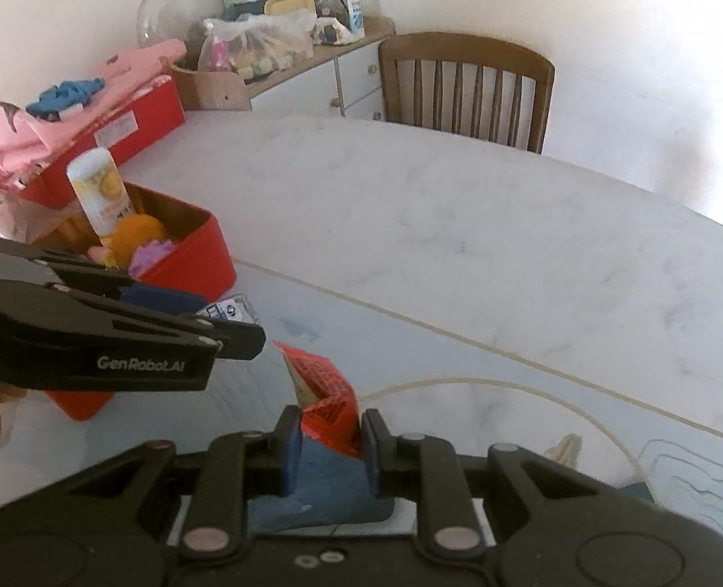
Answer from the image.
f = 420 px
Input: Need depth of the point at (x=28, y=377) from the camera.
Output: Approximately 91 mm.
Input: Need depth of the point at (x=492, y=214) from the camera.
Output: Approximately 380 mm.
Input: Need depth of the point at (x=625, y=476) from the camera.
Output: Approximately 197 mm.
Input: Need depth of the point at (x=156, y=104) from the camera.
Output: Approximately 587 mm.
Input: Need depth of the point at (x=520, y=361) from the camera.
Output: Approximately 263 mm.
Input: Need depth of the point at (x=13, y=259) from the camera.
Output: Approximately 129 mm.
